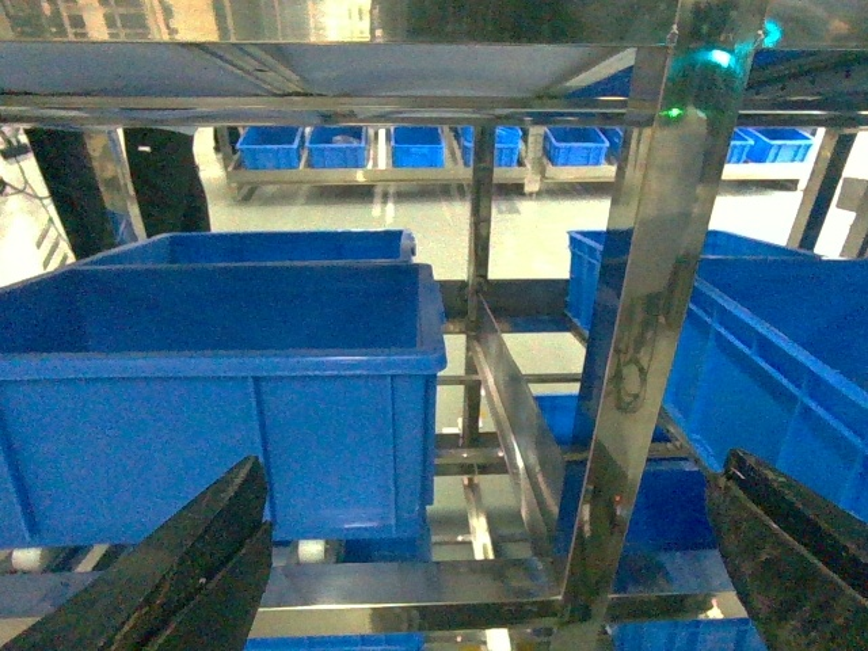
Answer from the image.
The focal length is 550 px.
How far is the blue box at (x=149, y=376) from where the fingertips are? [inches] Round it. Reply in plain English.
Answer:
The distance separating the blue box at (x=149, y=376) from the fingertips is 14 in.
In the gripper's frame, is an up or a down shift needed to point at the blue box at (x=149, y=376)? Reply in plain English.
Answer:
In gripper coordinates, the vertical direction toward the blue box at (x=149, y=376) is down.
